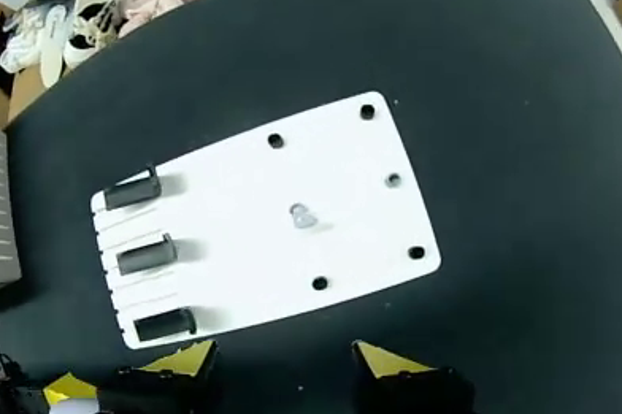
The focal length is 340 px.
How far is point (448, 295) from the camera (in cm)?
25.4
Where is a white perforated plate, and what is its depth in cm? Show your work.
Position in the image: (253, 257)
Endpoints: (232, 137), (288, 316)
Size in pixels = √((288 − 232)² + (316 − 137)²) = 188 px
Actual size ≈ 15.9 cm
Distance from the camera = focal length × actual size ÷ size in pixels = 340 × 15.9 ÷ 188 = 28.8 cm
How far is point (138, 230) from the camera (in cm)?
29.2
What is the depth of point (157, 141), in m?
0.304
